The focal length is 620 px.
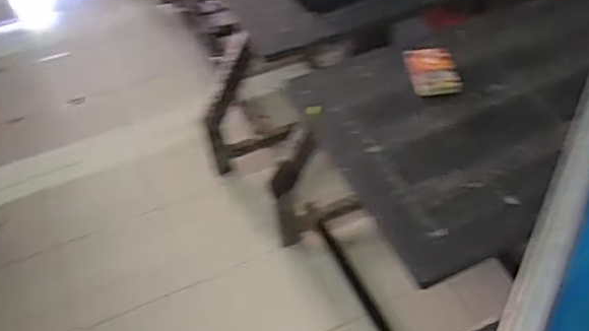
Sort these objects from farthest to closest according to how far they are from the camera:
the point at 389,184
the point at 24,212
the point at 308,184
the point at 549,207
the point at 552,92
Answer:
1. the point at 24,212
2. the point at 308,184
3. the point at 552,92
4. the point at 389,184
5. the point at 549,207

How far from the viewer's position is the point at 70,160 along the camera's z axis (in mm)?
2162

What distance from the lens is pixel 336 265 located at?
5.879 feet

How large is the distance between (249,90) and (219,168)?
0.929 feet

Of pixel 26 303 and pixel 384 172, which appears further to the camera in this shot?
pixel 26 303

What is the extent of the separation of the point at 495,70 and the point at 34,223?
1.64 metres

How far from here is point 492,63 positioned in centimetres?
96.6

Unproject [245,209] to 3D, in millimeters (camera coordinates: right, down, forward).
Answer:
(-163, 154, 2180)

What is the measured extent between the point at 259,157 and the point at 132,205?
18.72 inches

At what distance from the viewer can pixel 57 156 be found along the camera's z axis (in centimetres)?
214.0

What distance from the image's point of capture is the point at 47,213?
2112 millimetres

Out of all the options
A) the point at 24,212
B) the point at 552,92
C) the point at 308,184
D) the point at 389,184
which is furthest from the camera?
the point at 24,212

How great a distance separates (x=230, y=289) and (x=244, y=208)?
0.41m

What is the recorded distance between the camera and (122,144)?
7.236 feet

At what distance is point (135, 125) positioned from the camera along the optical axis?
7.259 feet

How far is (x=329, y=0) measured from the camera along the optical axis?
3.840 ft

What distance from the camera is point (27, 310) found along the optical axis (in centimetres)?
186.2

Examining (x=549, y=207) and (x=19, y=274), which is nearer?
(x=549, y=207)

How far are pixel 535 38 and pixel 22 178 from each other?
1.67 m

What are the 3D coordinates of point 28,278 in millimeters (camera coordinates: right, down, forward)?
(-748, 326, 1873)

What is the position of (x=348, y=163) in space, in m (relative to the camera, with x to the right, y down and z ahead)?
(0.074, -0.002, 0.823)

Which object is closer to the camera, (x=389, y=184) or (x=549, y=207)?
(x=549, y=207)

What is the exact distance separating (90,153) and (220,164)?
0.43 meters
